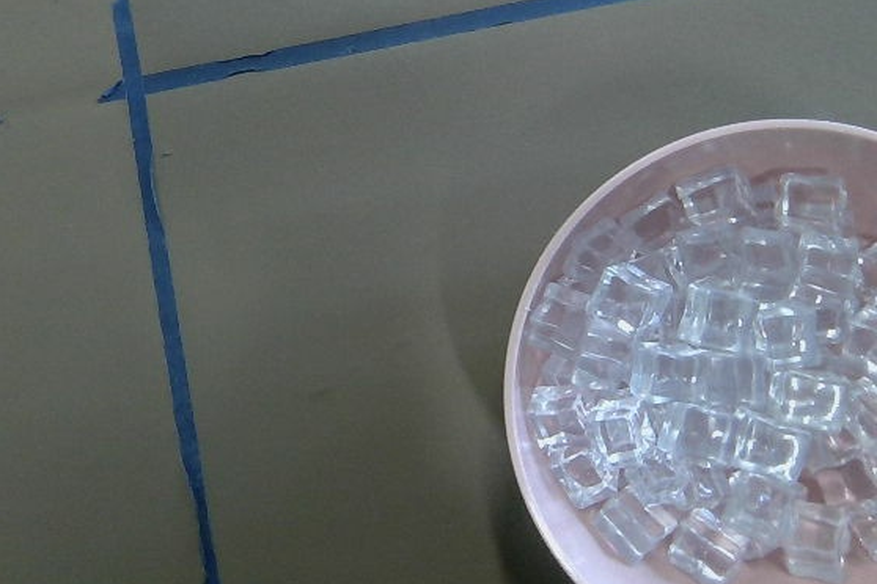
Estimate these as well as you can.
Q1. how wide would u say the ice at pixel x=708, y=550 is
(in cm)
A1. 3.0 centimeters

